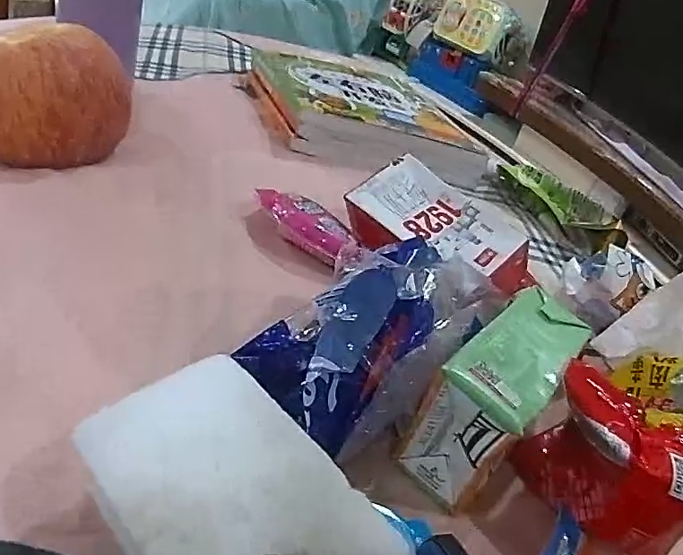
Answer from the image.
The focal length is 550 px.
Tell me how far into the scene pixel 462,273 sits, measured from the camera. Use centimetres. 20.4 cm
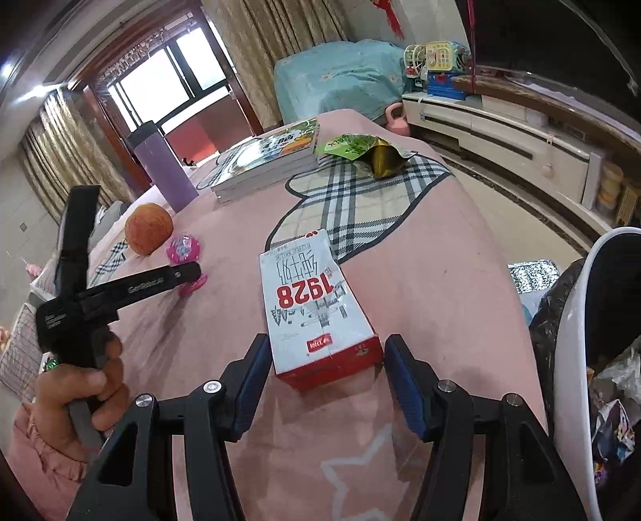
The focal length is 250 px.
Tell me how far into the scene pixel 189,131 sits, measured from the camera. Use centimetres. 281.2 cm
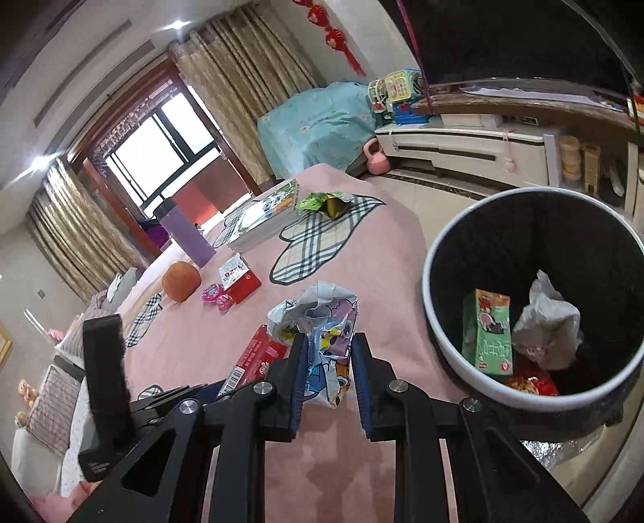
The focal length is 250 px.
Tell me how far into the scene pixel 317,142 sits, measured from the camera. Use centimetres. 146.0 cm
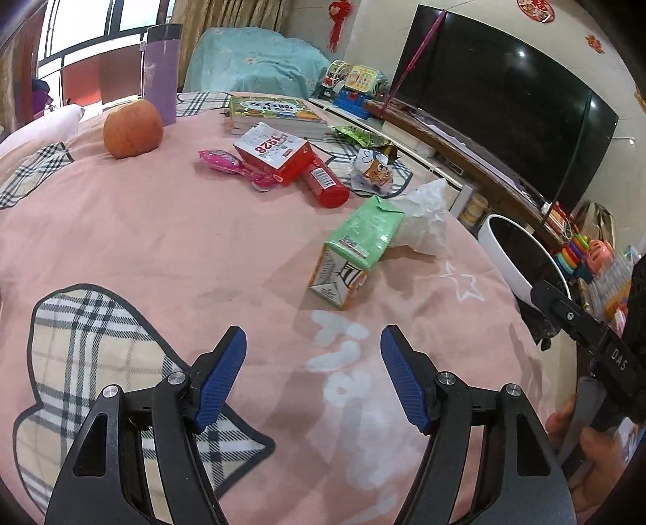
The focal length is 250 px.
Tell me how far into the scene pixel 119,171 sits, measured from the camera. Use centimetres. 22.3 cm
